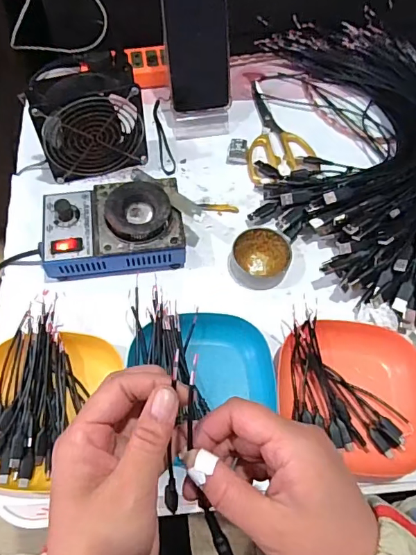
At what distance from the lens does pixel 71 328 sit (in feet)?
1.561

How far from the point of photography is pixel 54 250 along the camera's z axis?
476 millimetres

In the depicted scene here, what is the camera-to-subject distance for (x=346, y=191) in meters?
0.506

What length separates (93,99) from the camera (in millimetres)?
486

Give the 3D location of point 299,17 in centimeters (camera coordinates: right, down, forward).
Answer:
(12.7, -36.0, 64.9)

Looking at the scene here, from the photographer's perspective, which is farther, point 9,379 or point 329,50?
point 329,50

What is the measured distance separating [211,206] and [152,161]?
3.97 inches

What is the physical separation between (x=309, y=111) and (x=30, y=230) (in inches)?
15.59

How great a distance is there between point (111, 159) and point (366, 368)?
372mm

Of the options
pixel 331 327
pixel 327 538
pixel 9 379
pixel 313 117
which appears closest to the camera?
pixel 327 538

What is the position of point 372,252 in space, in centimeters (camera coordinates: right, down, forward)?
(17.2, -2.6, 49.4)

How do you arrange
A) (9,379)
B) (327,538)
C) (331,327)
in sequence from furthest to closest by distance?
(331,327)
(9,379)
(327,538)

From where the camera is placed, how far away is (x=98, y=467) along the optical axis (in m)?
0.242

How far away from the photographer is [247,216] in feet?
1.793

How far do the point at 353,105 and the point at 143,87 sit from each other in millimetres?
290

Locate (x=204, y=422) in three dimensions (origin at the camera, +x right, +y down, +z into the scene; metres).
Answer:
(-0.002, 0.085, 0.272)

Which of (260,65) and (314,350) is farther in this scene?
(260,65)

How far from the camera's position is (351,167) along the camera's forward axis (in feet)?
1.863

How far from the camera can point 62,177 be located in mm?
563

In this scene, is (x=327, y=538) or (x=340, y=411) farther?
(x=340, y=411)

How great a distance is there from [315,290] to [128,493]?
0.337 m

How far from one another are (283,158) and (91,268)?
279 mm

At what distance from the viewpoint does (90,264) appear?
0.480 metres
